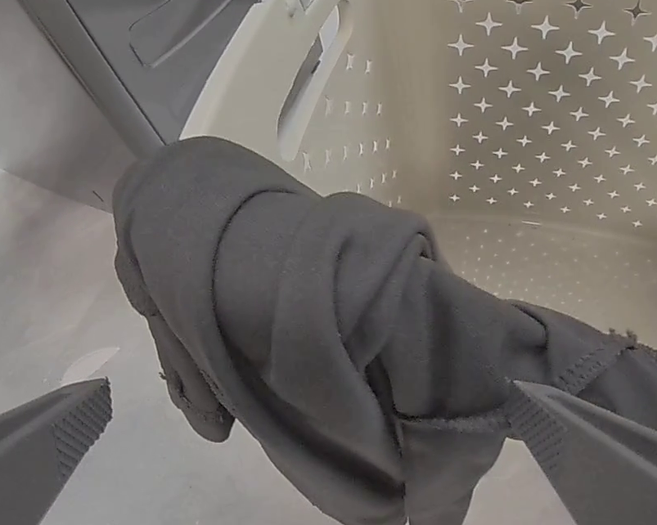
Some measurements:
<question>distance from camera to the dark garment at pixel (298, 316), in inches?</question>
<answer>Roughly 3.5in.</answer>
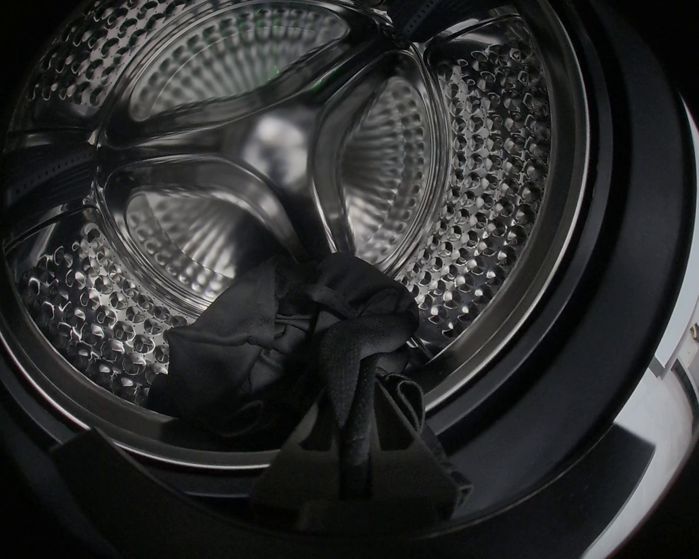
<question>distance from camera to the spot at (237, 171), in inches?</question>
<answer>Roughly 6.8in.</answer>
